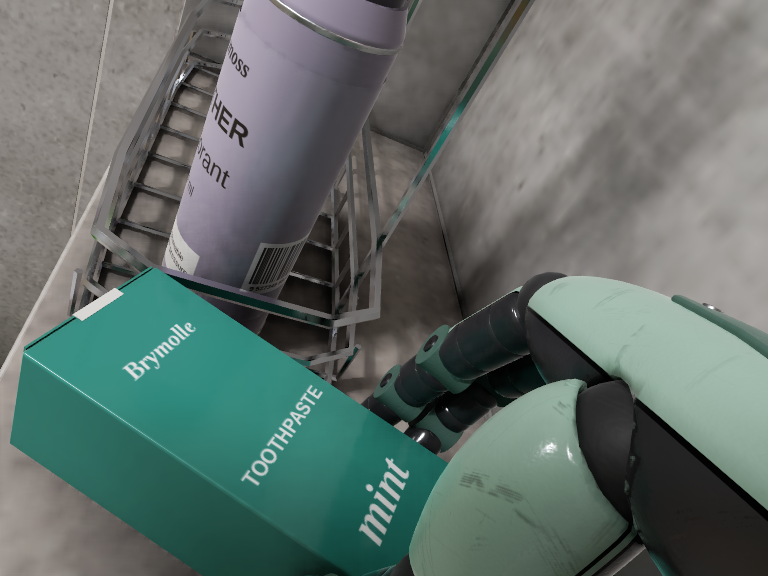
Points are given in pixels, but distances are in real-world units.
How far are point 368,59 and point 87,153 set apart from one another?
0.756 metres

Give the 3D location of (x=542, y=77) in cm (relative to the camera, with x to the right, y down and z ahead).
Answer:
(8.8, -11.7, 32.1)

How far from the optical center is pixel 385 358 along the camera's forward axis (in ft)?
0.886

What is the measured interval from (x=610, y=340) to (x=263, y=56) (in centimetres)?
11.7

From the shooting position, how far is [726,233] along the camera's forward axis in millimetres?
185

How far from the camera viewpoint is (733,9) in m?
0.209

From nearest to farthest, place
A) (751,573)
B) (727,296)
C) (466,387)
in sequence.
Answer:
(751,573), (466,387), (727,296)

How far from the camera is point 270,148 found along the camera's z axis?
0.544 feet

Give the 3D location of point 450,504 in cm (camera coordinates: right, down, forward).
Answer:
(0.9, 3.0, 8.1)

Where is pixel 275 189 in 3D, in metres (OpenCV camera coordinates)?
(-0.033, -0.030, 0.175)

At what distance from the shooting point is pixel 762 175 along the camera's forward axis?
0.588 feet

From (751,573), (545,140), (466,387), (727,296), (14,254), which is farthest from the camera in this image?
(14,254)

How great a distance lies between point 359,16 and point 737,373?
0.398ft

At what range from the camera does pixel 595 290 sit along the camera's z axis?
0.323ft

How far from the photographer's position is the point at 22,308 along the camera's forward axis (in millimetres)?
965

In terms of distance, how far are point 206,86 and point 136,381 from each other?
0.951 feet

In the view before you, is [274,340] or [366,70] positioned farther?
[274,340]

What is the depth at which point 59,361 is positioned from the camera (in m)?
0.127

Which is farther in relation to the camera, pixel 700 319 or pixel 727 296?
pixel 727 296

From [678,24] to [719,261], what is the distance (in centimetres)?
11.0

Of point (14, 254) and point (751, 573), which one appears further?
point (14, 254)

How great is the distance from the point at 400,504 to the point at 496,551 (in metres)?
0.070

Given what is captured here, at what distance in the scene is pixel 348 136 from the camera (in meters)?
0.173
